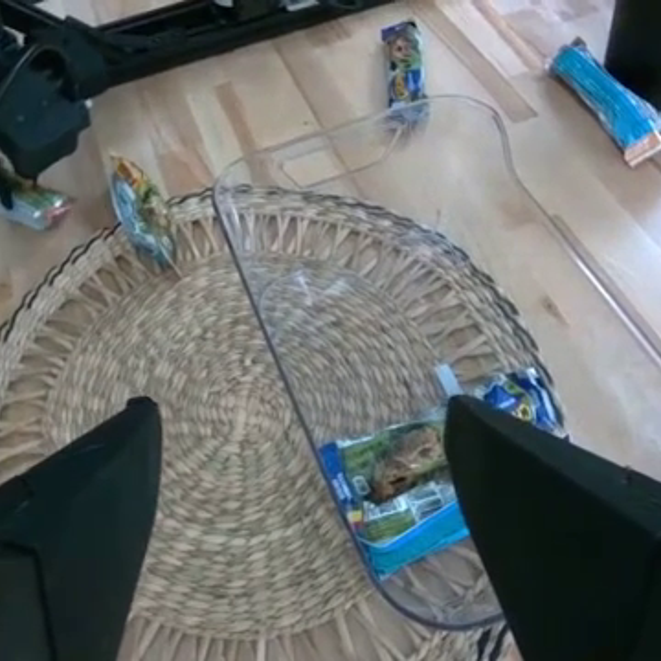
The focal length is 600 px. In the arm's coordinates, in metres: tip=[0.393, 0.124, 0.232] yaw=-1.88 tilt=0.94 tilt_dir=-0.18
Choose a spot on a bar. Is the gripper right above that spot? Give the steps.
Bar: at (30, 199)
Spot straight below the gripper: (364, 610)
Offset right in the picture ~ -0.232 m
Offset up in the picture ~ 0.292 m
Picture right, in the arm's axes = (cos(yaw), sin(yaw)) = (cos(-1.88), sin(-1.88)) = (-0.304, -0.953)
Picture up, in the arm's axes = (-sin(yaw), cos(yaw)) = (0.953, -0.304)
Move = offset right * picture right + offset up * picture up = -0.232 * (-0.304, -0.953) + 0.292 * (0.953, -0.304) = (0.349, 0.132) m
Goal = tip + move = (0.393, 0.124) + (0.349, 0.132) = (0.742, 0.256) m
Length of the move = sqrt(0.349**2 + 0.132**2) = 0.373 m
Lined up (within 0.02 m)? 0.373 >= 0.02, so no
